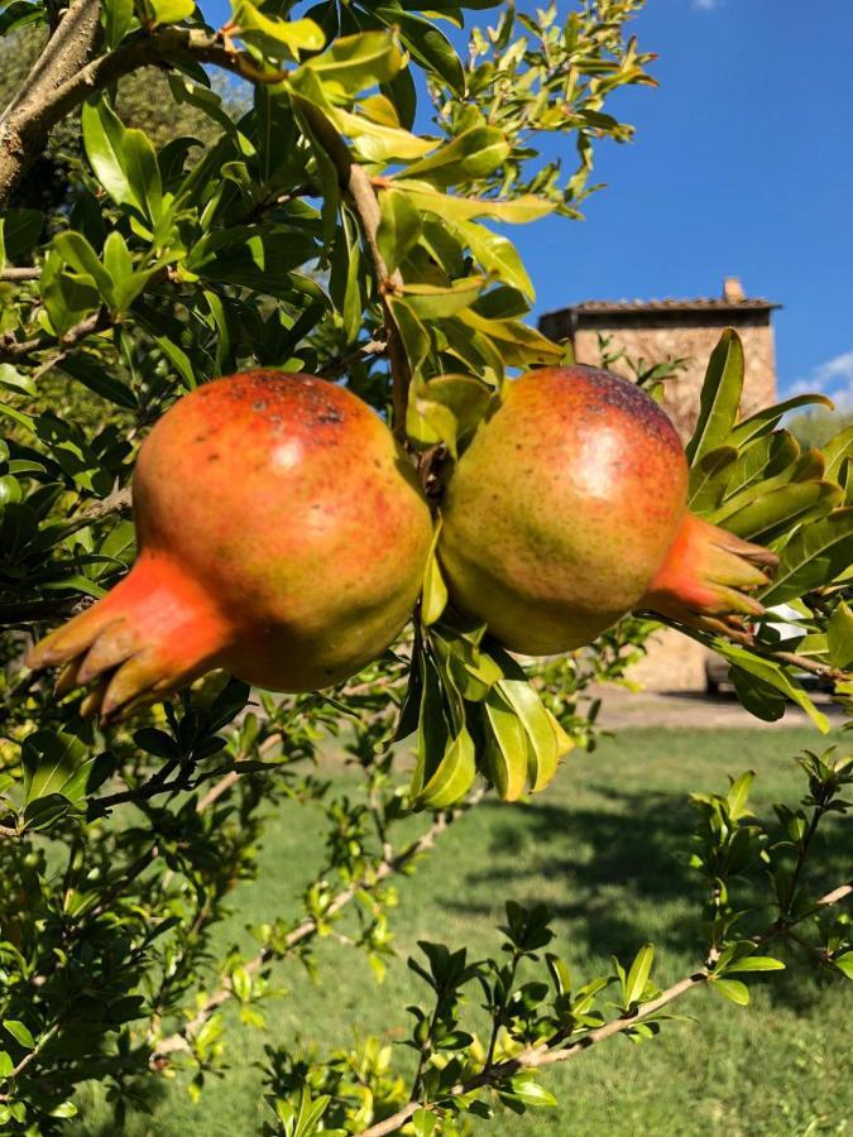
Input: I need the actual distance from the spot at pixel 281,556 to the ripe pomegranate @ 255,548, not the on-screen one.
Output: Roughly 0.7 cm.
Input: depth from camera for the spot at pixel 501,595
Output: Roughly 44.9 cm.
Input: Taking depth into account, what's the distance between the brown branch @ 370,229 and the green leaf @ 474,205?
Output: Roughly 3.2 cm.
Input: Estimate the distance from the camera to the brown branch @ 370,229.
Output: Roughly 44.1 cm.
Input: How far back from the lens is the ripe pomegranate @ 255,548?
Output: Roughly 41.3 cm.
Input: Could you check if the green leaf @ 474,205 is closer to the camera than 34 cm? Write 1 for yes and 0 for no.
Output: 0
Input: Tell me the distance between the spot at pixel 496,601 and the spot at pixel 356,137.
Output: Roughly 14.5 cm.
